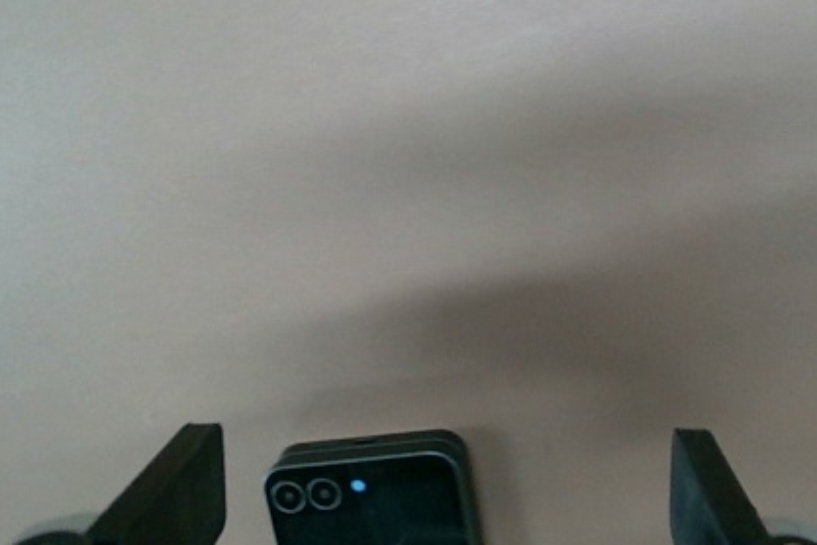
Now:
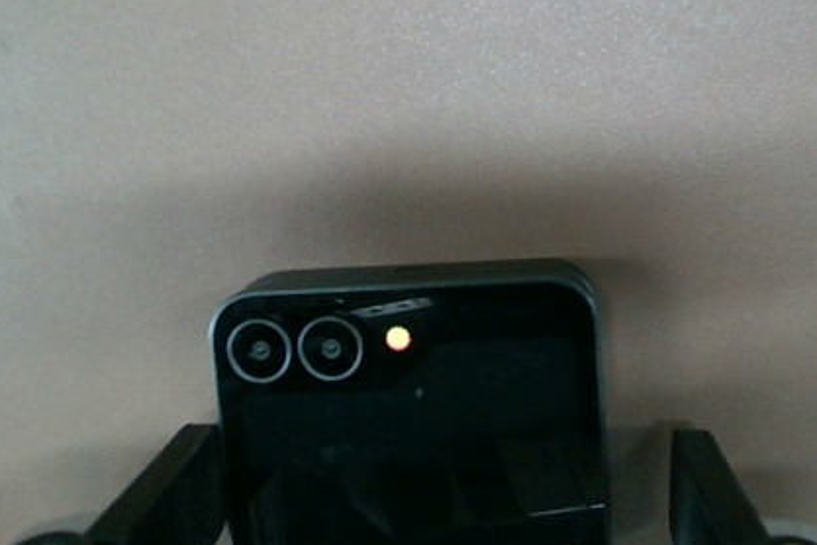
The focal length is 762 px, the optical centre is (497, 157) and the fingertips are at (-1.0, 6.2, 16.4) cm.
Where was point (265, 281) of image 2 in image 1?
[287, 454]
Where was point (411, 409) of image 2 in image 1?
[369, 520]
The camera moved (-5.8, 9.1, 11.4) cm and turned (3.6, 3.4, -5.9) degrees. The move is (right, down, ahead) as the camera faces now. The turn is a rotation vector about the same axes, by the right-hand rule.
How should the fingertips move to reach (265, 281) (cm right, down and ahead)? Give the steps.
Same point in image 1: (287, 454)
Lens distortion: small
Corrected for the turn = (287, 454) rotated by (-3.6, -3.4, 5.9) degrees = (198, 490)
Shift in y = 490 - 281 = 209 px
Pixels from centre = 490 - 157 = 333 px
Depth = (focal length * move down - pixels from centre * move ahead) / shift = (762 * 9.1 - 333 * 11.4) / 209 = (6934.2 - 3796.2) / 209 = 3138 / 209 = 15.0 cm
Right of the camera = (x - centre x) * depth / focal length = (265 - 497) * 15.0 / 762 = -4.6 cm
Down from the camera = (y - centre y) * depth / focal length = (281 - 157) * 15.0 / 762 = 2.4 cm
Offset = (right, down, depth) - fingertips = (-4.6, 2.4, 15.0) - (-1.0, 6.2, 16.4) = (-3.6, -3.8, -1.4) cm
Would the fingertips close on that exact spot? no
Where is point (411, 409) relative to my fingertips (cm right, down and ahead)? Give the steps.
Same point in image 1: (369, 520)
Lens distortion: small
Corrected for the turn = (369, 520) rotated by (-3.6, -3.4, 5.9) degrees = (276, 568)
Shift in y = 568 - 409 = 159 px
Pixels from centre = 568 - 157 = 411 px
Depth = (focal length * move down - pixels from centre * move ahead) / shift = (762 * 9.1 - 411 * 11.4) / 159 = (6934.2 - 4685.4) / 159 = 2248.8 / 159 = 14.1 cm
Right of the camera = (x - centre x) * depth / focal length = (411 - 497) * 14.1 / 762 = -1.6 cm
Down from the camera = (y - centre y) * depth / focal length = (409 - 157) * 14.1 / 762 = 4.7 cm
Offset = (right, down, depth) - fingertips = (-1.6, 4.7, 14.1) - (-1.0, 6.2, 16.4) = (-0.6, -1.5, -2.3) cm
Would the fingertips close on that exact spot? maybe
